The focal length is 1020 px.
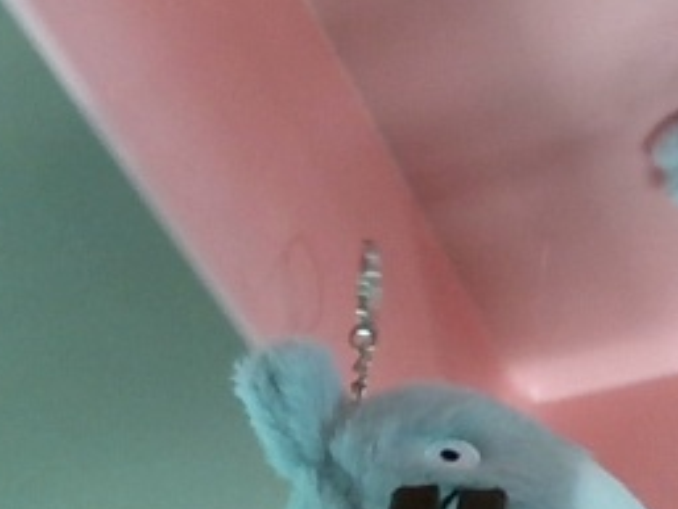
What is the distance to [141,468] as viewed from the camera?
17.96 inches

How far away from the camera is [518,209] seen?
331 millimetres

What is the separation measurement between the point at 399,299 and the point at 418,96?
6.2 centimetres

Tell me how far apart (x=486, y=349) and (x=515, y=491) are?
0.709ft

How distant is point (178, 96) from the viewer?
0.782 feet

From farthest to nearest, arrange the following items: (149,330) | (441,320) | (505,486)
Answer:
(149,330) > (441,320) > (505,486)

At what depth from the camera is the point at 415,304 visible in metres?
0.325

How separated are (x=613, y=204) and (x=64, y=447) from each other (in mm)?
258

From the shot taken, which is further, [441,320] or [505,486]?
[441,320]

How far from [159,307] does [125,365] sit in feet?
0.122

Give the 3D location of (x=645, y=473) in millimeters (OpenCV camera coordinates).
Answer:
(105, 76, 346)

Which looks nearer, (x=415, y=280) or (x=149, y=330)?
(x=415, y=280)

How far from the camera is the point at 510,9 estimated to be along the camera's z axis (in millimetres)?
285

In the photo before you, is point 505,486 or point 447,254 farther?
point 447,254

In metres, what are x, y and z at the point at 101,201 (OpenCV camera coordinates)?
(-0.078, -0.019, 0.363)

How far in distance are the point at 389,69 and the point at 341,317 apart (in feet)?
0.255

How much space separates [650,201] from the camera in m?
0.319

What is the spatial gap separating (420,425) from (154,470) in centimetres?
31.3

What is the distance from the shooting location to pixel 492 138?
315 millimetres

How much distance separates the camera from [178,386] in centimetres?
41.8

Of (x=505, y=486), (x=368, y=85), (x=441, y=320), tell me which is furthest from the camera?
(x=441, y=320)

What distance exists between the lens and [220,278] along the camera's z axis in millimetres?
240

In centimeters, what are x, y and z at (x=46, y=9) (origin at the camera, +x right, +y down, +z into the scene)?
(-5.6, -4.8, 20.7)
